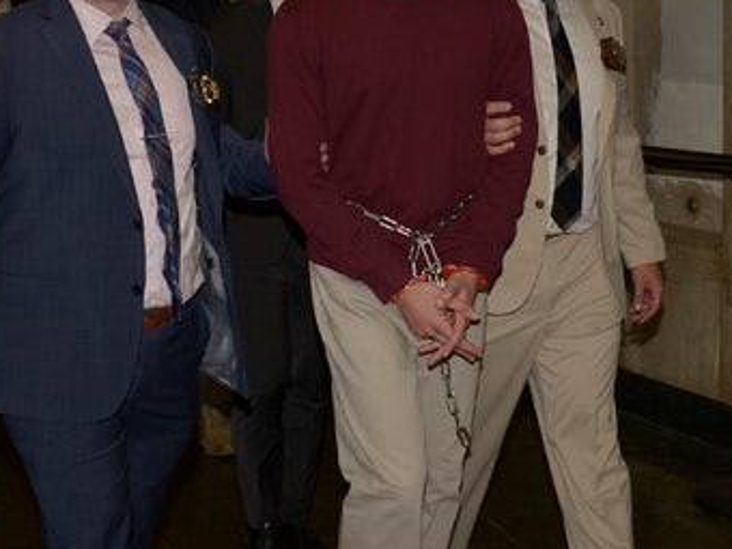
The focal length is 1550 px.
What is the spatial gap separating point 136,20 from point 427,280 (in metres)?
0.78

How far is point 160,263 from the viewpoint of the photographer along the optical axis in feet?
9.83

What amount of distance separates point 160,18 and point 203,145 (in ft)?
0.92

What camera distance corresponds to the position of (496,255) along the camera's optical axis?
3.24 meters

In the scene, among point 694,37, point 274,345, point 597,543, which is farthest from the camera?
point 694,37

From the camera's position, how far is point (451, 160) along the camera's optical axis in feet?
10.5

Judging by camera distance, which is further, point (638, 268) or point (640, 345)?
point (640, 345)

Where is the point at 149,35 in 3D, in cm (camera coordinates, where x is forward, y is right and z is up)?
(311, -43, 48)

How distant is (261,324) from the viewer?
437 cm

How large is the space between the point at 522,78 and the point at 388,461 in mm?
898

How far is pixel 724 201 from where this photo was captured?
5658 mm

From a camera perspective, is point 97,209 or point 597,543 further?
point 597,543

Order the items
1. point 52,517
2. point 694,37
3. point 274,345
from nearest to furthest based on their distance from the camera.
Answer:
1. point 52,517
2. point 274,345
3. point 694,37

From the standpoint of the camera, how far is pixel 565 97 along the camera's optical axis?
12.1 ft

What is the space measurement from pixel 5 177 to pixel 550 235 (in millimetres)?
1337

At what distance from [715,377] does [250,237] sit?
2.22m

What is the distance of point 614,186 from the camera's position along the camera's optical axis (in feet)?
12.7

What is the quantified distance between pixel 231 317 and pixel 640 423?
3.27 metres

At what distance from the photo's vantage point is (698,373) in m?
5.85

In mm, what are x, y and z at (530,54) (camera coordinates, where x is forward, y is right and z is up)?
(3493, 372, 495)

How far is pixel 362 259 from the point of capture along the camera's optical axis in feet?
10.1

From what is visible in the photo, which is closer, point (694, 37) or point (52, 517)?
point (52, 517)

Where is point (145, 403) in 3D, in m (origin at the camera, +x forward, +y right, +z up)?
(3.04, -0.43, -0.25)
